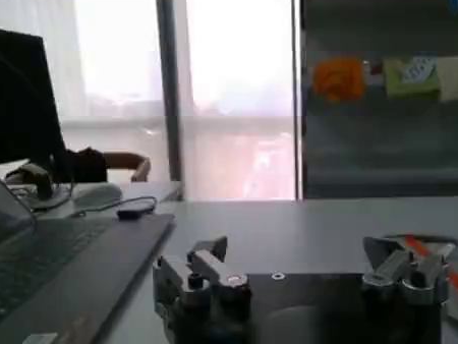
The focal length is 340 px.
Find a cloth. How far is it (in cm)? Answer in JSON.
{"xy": [339, 80], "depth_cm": 121.4}
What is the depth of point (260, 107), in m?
1.829
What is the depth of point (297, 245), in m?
0.516
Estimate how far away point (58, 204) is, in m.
0.763
